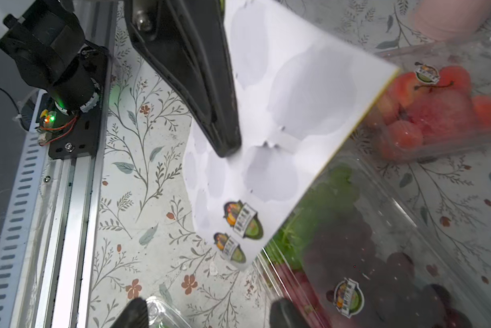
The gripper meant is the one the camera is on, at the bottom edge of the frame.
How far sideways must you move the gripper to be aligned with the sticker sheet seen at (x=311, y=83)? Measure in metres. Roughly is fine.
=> 0.02m right or so.
